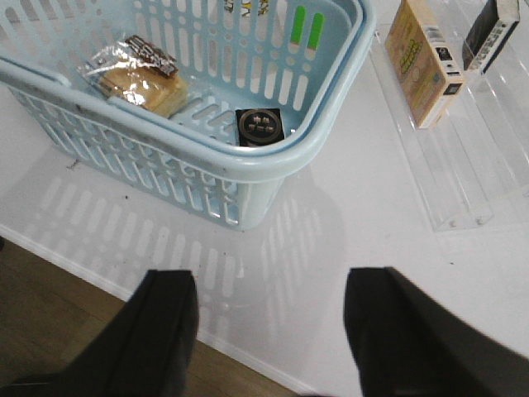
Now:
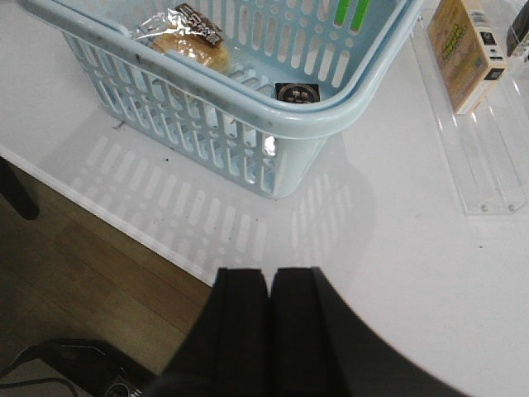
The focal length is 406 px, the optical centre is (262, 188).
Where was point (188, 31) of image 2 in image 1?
[140, 64]
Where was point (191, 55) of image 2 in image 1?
[145, 87]
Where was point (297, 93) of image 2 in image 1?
[258, 120]
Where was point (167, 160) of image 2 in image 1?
[126, 197]
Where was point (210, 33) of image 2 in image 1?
[164, 64]
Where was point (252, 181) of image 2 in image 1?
[217, 214]
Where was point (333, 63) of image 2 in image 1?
[292, 86]
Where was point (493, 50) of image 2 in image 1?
[449, 66]
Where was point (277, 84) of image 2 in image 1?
[237, 111]
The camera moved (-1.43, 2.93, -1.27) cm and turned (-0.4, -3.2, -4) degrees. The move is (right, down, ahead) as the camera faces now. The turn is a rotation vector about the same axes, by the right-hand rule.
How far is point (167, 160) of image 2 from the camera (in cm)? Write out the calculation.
In image 1: (126, 197)
Lens distortion: small
Without the rotation = (126, 197) rotated by (0.4, 3.2, 4) degrees = (151, 185)
Disparity in y = 185 - 160 = 25 px
Pixels from centre = 185 - 188 = -3 px
Depth = (focal length * move down - pixels from centre * move ahead) / disparity = (406 * 2.93 - (-3) * (-1.27)) / 25 = (1189.58 - 3.81) / 25 = 1185.77 / 25 = 47.4 cm
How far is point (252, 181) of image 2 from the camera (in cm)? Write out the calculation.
In image 1: (217, 214)
Lens distortion: small
Without the rotation = (217, 214) rotated by (0.4, 3.2, 4) degrees = (238, 209)
Disparity in y = 209 - 181 = 28 px
Pixels from centre = 209 - 188 = 21 px
Depth = (focal length * move down - pixels from centre * move ahead) / disparity = (406 * 2.93 - 21 * (-1.27)) / 28 = (1189.58 - (-26.67)) / 28 = 1216.25 / 28 = 43.4 cm
